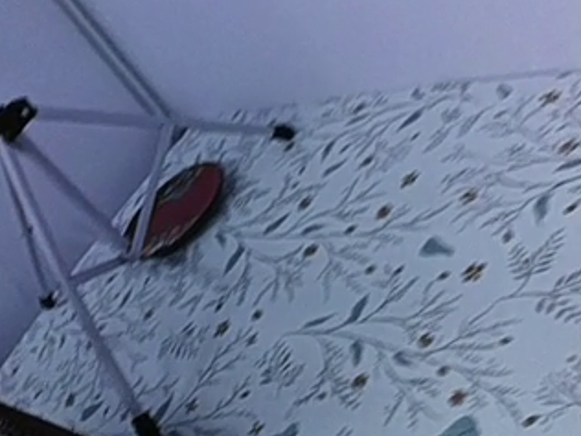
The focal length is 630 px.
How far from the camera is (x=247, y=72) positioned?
0.811 meters

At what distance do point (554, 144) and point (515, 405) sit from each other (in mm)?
229

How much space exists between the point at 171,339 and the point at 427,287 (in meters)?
0.266

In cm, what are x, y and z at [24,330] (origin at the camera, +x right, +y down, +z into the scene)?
(-39.9, 16.5, 87.2)

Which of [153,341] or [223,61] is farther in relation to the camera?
[223,61]

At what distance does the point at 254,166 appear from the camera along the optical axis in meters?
0.743

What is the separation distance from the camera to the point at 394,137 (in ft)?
2.001

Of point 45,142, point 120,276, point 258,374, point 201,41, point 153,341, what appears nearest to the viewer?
point 258,374

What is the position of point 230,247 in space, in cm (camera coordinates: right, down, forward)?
(-6.2, 3.0, 64.6)

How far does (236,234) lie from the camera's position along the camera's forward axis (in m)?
0.652

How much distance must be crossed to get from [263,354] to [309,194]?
193mm

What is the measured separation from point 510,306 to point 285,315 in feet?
0.643

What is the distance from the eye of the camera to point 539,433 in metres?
0.311

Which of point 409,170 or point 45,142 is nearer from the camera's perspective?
point 409,170

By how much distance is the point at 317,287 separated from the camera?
51.5cm

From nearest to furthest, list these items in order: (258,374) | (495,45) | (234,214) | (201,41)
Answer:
(258,374) < (495,45) < (234,214) < (201,41)

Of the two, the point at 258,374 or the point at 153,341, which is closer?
the point at 258,374

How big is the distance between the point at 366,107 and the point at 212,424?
0.386 meters

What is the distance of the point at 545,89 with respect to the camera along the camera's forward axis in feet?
1.715

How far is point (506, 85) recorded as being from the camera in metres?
0.562

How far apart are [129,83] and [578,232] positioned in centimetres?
76.0

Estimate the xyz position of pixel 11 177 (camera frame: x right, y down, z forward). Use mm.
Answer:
(-255, -37, 535)

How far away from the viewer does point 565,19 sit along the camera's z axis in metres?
0.482
